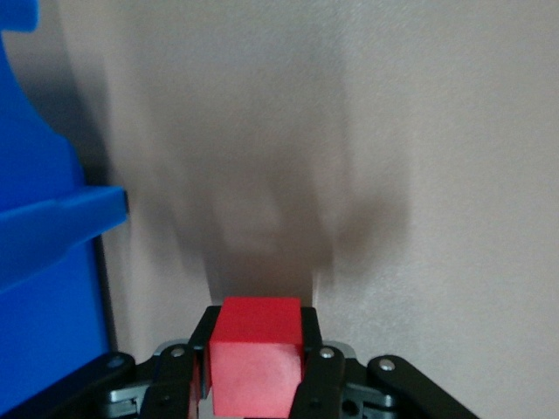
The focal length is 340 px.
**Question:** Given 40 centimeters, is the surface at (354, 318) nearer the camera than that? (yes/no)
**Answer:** yes

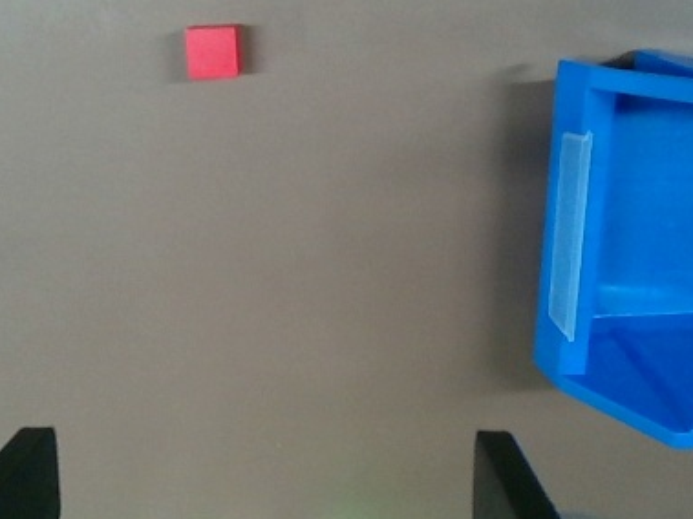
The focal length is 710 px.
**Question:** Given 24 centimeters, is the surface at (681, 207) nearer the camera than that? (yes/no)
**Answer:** no

